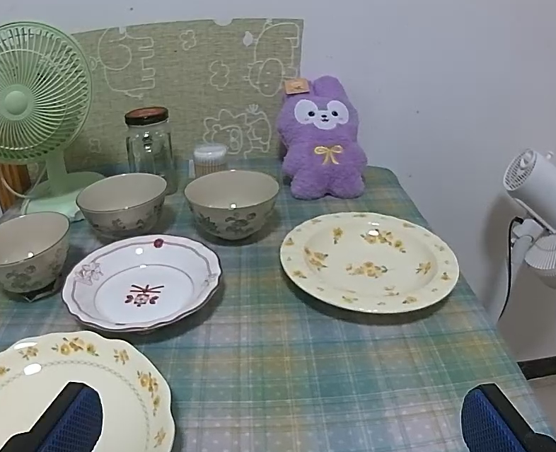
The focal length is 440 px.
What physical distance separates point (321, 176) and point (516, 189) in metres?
0.36

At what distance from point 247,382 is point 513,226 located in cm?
63.2

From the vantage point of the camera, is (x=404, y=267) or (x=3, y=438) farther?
(x=404, y=267)

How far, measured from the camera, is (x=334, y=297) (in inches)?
16.79

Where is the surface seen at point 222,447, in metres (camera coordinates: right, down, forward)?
(-0.044, 0.171, 0.305)

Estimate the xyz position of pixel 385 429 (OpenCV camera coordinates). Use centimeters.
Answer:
(8.8, 16.4, 31.9)

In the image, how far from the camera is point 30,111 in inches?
20.37

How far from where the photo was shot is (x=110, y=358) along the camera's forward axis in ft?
1.16

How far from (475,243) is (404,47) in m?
0.48

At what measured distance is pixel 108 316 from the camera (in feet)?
1.41

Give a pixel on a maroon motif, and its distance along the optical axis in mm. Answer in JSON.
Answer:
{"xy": [143, 284], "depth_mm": 485}

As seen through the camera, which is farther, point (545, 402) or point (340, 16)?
point (545, 402)

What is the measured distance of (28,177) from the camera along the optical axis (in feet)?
2.65

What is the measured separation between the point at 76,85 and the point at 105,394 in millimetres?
421

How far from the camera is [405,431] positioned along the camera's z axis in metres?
0.32

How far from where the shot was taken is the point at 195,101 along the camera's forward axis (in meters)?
0.77

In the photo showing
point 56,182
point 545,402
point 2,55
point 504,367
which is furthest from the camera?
point 545,402

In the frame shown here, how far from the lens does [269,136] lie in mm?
813

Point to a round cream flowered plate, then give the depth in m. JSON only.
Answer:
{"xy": [369, 261], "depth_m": 0.531}
